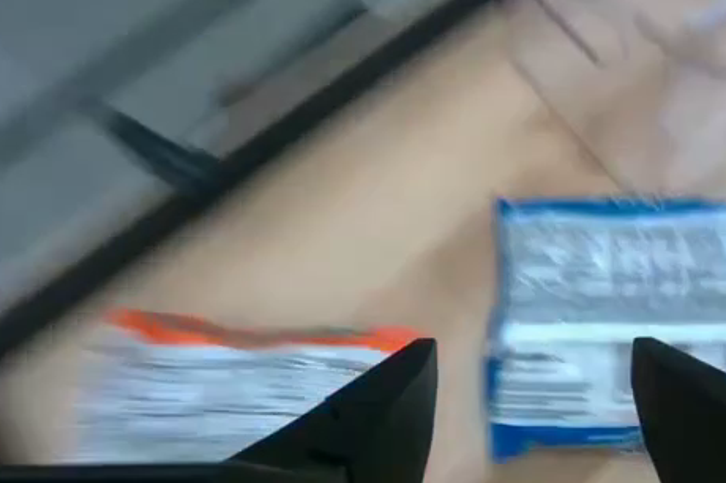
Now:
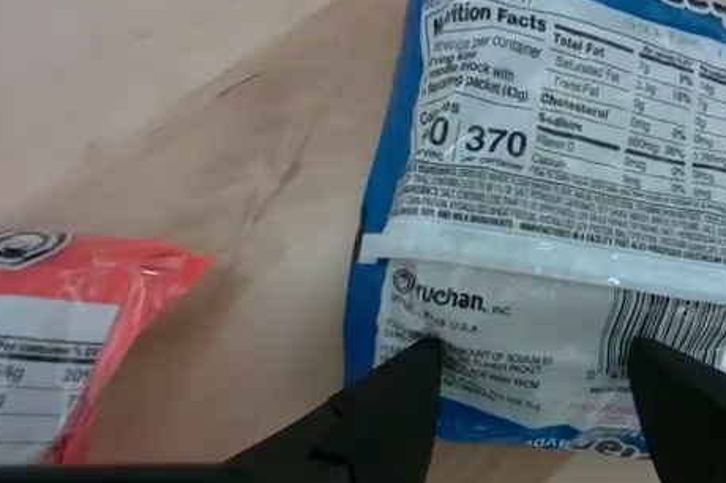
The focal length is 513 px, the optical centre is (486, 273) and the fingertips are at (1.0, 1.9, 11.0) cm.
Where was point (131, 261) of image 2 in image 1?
[394, 335]
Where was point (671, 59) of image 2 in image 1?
[627, 230]
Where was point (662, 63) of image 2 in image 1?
[622, 234]
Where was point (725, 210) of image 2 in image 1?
[670, 296]
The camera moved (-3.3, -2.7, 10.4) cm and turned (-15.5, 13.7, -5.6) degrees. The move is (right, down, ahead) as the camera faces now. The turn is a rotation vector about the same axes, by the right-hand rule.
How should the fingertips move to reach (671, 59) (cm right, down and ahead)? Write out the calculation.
Same point in image 1: (627, 230)
Lens distortion: small
With the camera's turn undone = (627, 230) rotated by (15.5, -13.7, 5.6) degrees = (515, 96)
Disparity in x = 515 - 671 = -156 px
Pixels from centre = 515 - 486 = 29 px
Depth = (focal length × move right - pixels from centre × move ahead) / disparity = (513 × (-3.3) - 29 × 10.4) / (-156) = (-1692.9 - 301.6) / (-156) = -1994.5 / (-156) = 12.8 cm
Right of the camera = (x - centre x) × depth / focal length = (671 - 486) × 12.8 / 513 = 4.6 cm
Down from the camera = (y - centre y) × depth / focal length = (59 - 273) × 12.8 / 513 = -5.3 cm
From the fingertips = (right, down, depth) - fingertips = (4.6, -5.3, 12.8) - (1.0, 1.9, 11.0) = (3.6, -7.2, 1.8) cm
If I closed now, would that point be between the fingertips? no
